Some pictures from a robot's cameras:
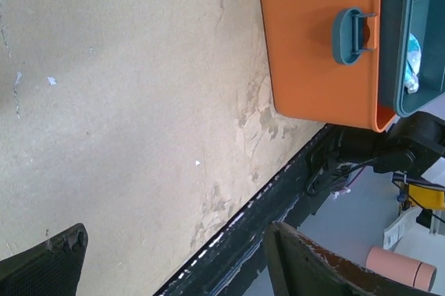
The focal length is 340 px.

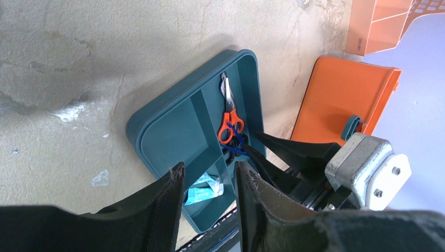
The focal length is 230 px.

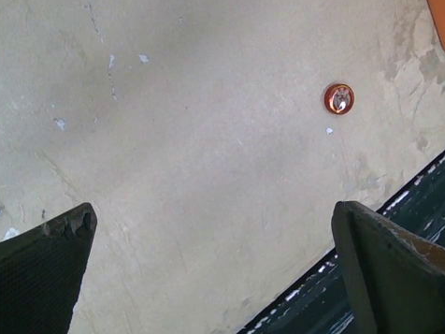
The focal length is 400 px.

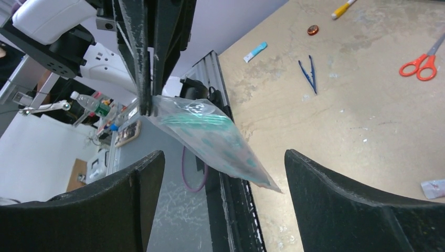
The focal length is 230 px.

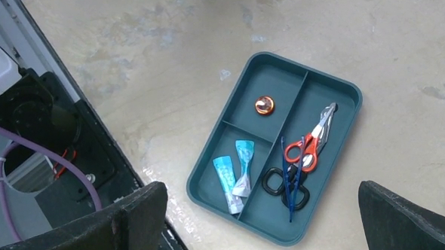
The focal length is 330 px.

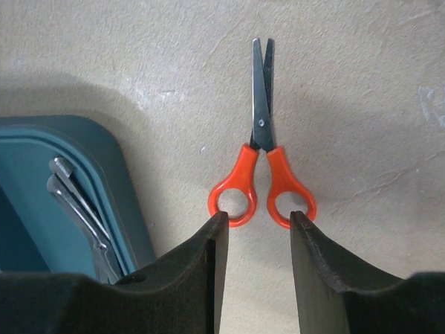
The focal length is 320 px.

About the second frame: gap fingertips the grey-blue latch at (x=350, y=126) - 31.1 centimeters
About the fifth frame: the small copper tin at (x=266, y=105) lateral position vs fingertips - 0.2 centimeters to the right
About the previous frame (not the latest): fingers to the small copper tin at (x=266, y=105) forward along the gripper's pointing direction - 23.9 centimeters
